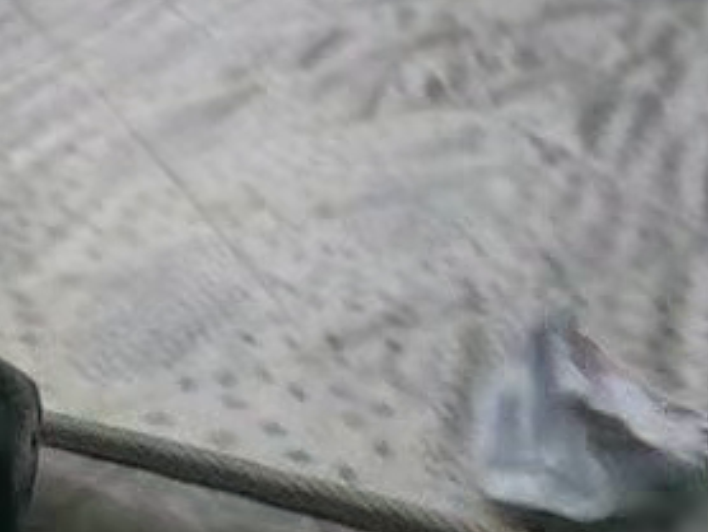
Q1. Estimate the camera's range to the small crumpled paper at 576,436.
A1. 30.4 centimeters.

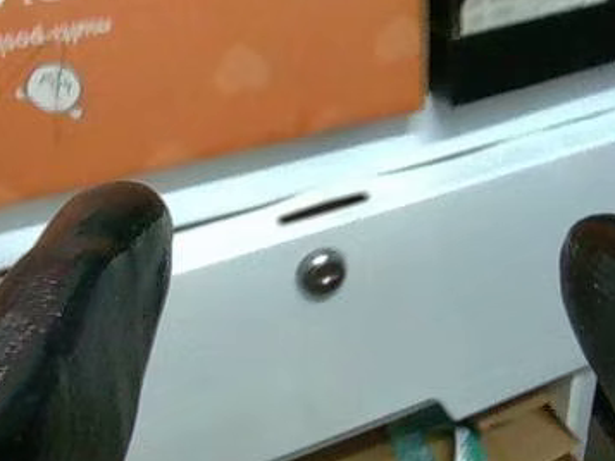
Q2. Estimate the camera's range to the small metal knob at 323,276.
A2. 31.2 centimeters.

